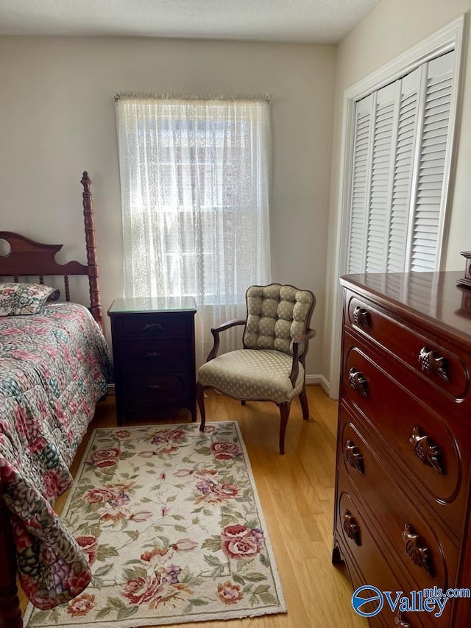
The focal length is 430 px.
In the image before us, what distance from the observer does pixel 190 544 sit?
1.87 meters

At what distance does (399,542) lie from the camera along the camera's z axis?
3.82 ft

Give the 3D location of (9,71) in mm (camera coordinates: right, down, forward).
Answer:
(-1495, -1605, 2877)

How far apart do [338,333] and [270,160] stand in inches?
53.7

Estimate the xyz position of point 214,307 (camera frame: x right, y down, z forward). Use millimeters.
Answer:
(-160, -51, 3312)

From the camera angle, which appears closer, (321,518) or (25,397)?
(25,397)

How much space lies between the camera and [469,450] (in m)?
0.83

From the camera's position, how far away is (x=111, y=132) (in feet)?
9.93

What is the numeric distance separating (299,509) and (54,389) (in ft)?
4.29

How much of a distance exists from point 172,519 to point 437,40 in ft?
7.97

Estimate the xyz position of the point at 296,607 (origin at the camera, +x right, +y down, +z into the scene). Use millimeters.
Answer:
(222, 1063, 1571)

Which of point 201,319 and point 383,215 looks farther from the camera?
point 201,319

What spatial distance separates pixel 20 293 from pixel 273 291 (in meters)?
1.67

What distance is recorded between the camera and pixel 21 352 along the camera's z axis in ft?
6.60

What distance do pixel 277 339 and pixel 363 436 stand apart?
1.63m

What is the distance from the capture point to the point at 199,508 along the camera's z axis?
2096 millimetres

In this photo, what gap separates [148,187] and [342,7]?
1601 millimetres

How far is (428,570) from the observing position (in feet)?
3.27

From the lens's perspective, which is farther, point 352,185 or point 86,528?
point 352,185

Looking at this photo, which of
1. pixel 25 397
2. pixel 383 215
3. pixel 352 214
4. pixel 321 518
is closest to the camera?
pixel 25 397

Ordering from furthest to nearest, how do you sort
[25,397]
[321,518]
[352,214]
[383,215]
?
[352,214]
[383,215]
[321,518]
[25,397]

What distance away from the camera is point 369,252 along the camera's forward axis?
2.75 m

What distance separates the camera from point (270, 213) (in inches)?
128
